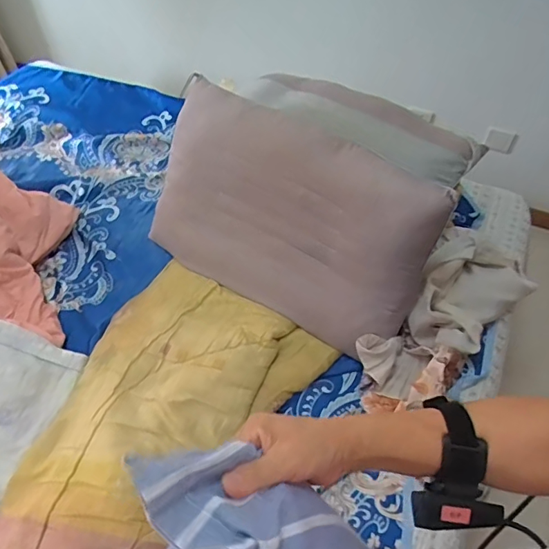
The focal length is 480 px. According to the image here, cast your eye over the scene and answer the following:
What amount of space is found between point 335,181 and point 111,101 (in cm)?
107.7

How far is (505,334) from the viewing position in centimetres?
110.4

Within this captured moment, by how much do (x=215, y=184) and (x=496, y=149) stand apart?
1271mm

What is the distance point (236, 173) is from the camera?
3.570 ft

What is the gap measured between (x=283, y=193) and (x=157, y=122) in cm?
75.2

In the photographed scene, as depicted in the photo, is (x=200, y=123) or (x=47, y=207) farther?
(x=47, y=207)

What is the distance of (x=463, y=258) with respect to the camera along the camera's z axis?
3.507 ft

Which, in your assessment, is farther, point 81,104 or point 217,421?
point 81,104

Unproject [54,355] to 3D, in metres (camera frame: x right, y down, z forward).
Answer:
(-0.464, 0.170, 1.008)

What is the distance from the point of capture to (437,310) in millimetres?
1024

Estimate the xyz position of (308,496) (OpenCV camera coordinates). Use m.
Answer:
(0.028, 0.184, 0.396)

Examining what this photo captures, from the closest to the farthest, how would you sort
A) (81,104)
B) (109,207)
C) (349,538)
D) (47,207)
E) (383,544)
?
(349,538) → (383,544) → (47,207) → (109,207) → (81,104)

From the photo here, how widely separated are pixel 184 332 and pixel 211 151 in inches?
16.59

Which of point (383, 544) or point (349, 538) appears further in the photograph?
point (383, 544)

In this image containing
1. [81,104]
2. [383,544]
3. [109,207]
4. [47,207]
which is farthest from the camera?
[81,104]

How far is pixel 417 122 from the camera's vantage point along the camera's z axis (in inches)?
42.79

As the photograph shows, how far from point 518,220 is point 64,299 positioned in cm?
120.2

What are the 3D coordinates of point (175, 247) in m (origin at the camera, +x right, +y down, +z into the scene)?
(-0.243, -0.067, 1.179)

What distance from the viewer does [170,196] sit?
3.830ft

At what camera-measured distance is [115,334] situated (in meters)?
1.041

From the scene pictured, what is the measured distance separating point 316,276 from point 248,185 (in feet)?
0.841

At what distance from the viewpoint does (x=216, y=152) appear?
3.634 ft

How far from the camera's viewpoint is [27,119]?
1.577 meters
